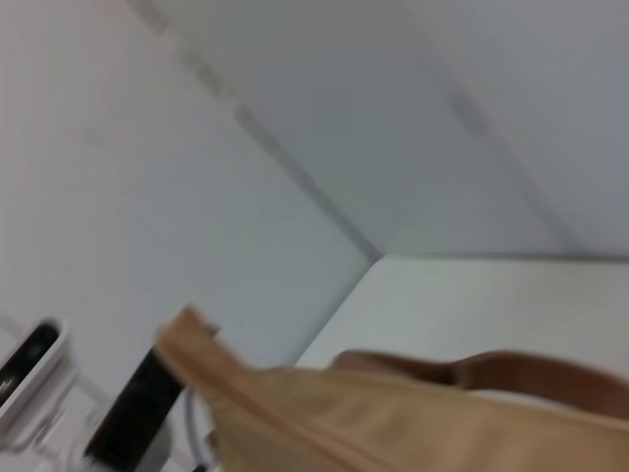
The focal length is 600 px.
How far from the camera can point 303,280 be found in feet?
2.981

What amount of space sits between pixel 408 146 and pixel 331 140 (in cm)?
14.7

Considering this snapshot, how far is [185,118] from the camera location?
0.838 meters

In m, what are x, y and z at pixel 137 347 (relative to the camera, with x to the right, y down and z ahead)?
(-0.239, 0.150, 0.816)

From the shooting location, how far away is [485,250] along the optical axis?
0.705 m

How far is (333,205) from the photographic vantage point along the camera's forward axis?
923mm

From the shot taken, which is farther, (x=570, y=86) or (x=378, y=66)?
(x=378, y=66)

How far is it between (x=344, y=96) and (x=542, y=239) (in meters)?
0.261

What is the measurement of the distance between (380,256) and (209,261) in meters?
0.268

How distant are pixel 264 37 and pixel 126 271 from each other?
1.169ft

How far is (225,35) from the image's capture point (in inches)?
30.22

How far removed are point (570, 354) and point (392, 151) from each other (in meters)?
0.292

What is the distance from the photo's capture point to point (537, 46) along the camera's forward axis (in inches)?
16.98

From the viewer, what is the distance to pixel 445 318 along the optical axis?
67.7 cm

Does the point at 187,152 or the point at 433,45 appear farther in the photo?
the point at 187,152

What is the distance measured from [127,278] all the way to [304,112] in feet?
1.067

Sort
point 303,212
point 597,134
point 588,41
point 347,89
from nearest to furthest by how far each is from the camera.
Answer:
1. point 588,41
2. point 597,134
3. point 347,89
4. point 303,212

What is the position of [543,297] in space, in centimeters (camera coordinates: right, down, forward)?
(22.2, 6.0, 58.2)

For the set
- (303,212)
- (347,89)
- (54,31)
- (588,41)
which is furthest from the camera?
(303,212)

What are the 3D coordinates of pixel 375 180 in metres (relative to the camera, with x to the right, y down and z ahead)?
(0.079, -0.072, 0.765)

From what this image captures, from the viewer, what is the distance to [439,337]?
0.660 m

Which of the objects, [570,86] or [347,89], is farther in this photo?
[347,89]

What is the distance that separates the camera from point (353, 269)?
36.89 inches
